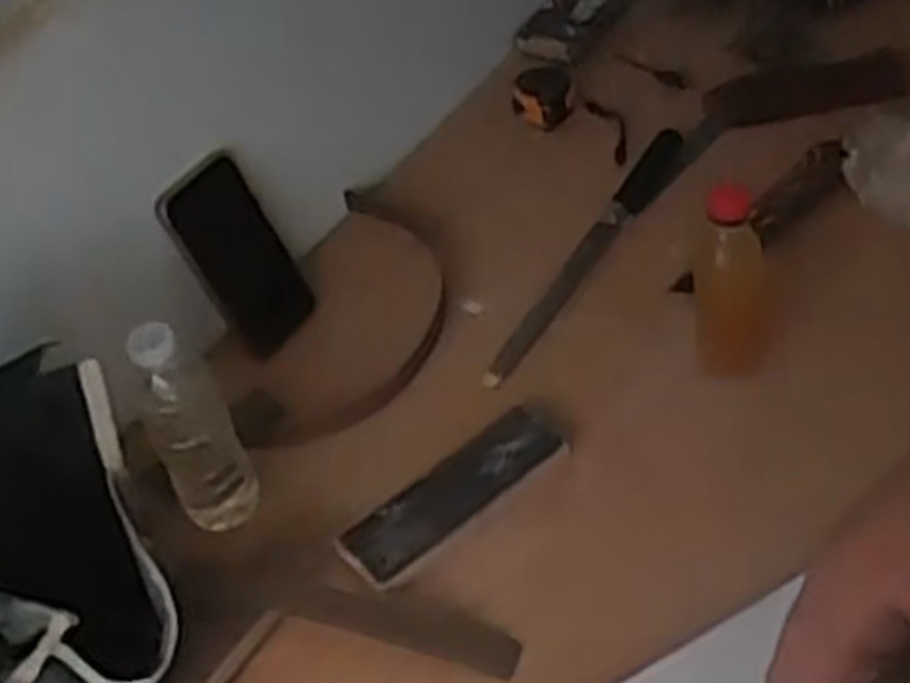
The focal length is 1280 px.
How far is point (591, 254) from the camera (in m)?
1.109
